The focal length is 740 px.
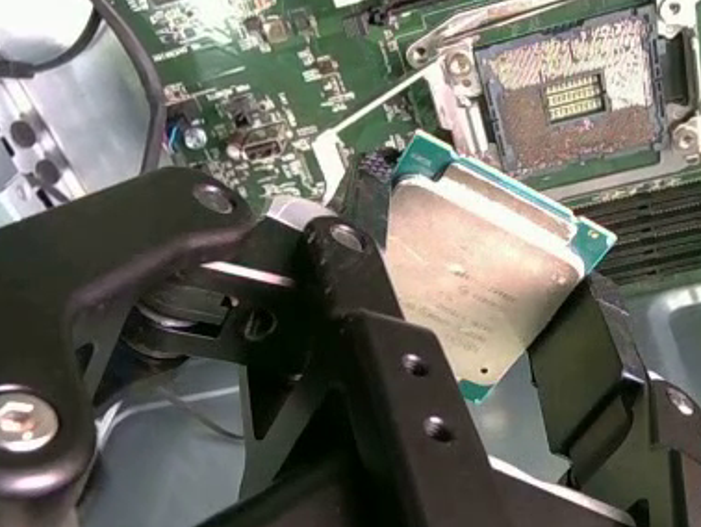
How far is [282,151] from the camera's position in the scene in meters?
0.27

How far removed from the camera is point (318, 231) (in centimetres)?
11.8

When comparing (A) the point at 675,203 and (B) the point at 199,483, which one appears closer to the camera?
(A) the point at 675,203

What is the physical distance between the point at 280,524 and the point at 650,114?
221 mm

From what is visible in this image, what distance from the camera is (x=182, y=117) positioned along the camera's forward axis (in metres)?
0.27

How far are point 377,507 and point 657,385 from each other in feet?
0.22

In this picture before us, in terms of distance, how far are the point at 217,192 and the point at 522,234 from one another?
0.06 metres

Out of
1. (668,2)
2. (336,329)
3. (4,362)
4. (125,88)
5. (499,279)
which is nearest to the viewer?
(4,362)

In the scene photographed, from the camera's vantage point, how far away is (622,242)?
27.6cm

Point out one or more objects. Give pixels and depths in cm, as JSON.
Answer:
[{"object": "cpu", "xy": [488, 253], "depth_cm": 14.4}]

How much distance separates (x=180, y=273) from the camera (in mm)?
108

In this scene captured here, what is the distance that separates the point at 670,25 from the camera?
228 millimetres

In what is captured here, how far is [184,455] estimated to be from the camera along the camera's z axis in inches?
12.18

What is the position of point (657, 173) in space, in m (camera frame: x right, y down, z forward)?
(0.112, -0.033, 0.259)

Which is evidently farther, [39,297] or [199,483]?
[199,483]

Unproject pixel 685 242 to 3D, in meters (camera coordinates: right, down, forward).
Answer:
(0.130, -0.008, 0.274)

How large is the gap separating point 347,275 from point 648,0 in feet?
0.57

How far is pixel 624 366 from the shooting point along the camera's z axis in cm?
12.5
